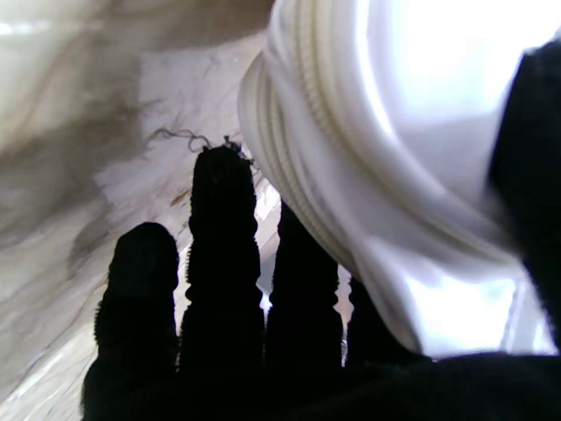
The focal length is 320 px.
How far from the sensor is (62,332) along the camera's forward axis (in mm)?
118

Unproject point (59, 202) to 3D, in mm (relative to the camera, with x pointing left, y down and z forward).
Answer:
(51, -2, 73)

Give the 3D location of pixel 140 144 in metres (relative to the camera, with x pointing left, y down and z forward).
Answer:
(0.037, -0.018, 0.085)

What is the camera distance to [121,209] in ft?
0.320

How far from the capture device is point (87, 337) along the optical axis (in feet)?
0.473

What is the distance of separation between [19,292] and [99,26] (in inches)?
2.76

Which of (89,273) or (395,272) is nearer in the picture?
(395,272)

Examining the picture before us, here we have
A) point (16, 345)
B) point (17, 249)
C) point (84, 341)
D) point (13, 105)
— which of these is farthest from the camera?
point (84, 341)

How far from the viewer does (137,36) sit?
0.062 m

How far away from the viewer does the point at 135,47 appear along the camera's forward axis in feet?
0.207

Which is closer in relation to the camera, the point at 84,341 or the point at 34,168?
the point at 34,168

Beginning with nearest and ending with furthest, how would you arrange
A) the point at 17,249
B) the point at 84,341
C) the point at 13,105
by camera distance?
the point at 13,105 → the point at 17,249 → the point at 84,341

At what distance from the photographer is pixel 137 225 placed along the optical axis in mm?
102

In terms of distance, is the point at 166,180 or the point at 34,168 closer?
the point at 34,168

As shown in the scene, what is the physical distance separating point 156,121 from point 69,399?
0.622 feet

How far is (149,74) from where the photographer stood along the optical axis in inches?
2.80

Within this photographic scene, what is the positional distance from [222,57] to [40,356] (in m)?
0.123

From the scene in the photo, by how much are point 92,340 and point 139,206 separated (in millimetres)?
89

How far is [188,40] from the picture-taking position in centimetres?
7.4

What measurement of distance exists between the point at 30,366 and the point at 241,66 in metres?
0.130

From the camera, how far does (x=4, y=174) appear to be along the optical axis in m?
0.057

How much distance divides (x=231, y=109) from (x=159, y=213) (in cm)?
4.8

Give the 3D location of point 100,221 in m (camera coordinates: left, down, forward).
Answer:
(0.052, 0.003, 0.092)
